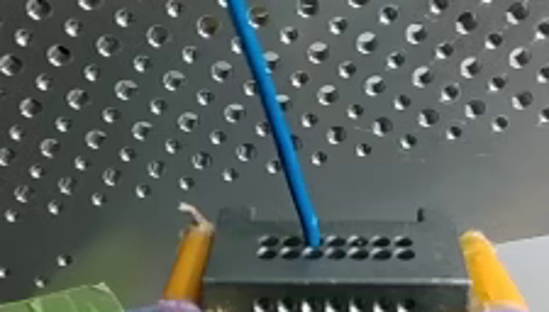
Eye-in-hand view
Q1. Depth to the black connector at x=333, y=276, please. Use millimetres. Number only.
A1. 108

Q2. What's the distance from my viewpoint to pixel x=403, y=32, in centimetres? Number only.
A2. 28.7

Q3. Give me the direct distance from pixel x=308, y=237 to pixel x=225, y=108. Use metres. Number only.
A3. 0.195

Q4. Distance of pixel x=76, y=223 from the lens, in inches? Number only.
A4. 13.5

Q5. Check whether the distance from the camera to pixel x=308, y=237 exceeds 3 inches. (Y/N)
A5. Y.

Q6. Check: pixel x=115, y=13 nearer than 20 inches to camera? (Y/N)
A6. Y.

